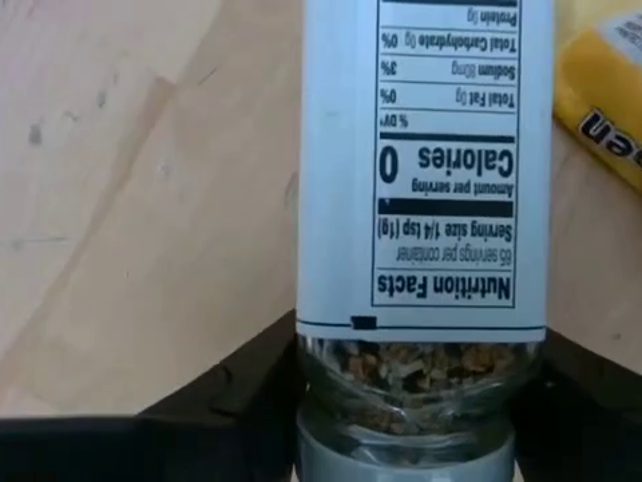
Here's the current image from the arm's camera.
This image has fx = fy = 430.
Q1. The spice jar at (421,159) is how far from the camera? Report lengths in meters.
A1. 0.067

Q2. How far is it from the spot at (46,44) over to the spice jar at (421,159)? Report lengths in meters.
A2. 0.109

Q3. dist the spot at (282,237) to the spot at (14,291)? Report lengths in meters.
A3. 0.074

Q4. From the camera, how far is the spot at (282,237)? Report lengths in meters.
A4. 0.115

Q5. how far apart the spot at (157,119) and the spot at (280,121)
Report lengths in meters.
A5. 0.032

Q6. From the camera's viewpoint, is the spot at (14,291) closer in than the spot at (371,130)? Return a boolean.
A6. false

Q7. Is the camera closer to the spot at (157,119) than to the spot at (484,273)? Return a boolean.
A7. false

